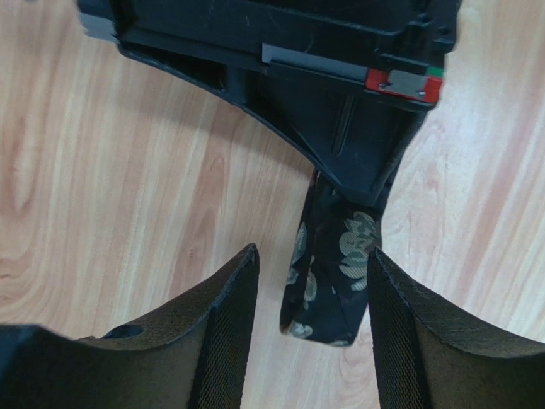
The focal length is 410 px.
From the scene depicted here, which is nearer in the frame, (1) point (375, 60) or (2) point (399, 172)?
(1) point (375, 60)

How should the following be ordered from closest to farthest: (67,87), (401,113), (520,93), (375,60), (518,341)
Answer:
(518,341) < (375,60) < (401,113) < (520,93) < (67,87)

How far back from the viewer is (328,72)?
108mm

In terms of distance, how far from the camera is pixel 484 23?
0.617 ft

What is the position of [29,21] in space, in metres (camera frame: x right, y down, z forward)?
(-0.117, -0.089, 0.210)

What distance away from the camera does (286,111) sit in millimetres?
152

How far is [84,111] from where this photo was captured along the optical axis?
21.2 cm

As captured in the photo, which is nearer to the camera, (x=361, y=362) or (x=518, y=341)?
(x=518, y=341)

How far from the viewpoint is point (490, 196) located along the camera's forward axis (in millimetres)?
197

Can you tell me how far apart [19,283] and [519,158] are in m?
0.26

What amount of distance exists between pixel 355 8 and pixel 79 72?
0.16 metres

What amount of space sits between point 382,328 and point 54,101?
0.627 ft

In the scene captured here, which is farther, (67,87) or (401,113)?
(67,87)

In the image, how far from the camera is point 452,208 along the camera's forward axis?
19.9 cm

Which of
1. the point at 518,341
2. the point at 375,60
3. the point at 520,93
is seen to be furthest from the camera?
the point at 520,93

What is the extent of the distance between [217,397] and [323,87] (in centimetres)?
8.2

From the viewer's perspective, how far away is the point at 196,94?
0.674 ft

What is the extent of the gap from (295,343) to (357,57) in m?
0.16

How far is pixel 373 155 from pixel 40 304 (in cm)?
18.9

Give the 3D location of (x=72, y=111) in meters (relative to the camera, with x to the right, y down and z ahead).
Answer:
(-0.098, -0.046, 0.212)

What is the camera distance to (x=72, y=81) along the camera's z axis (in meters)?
0.21

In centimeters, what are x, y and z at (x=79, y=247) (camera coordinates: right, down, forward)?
(-9.8, 2.2, 22.0)

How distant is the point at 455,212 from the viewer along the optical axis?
7.85 inches
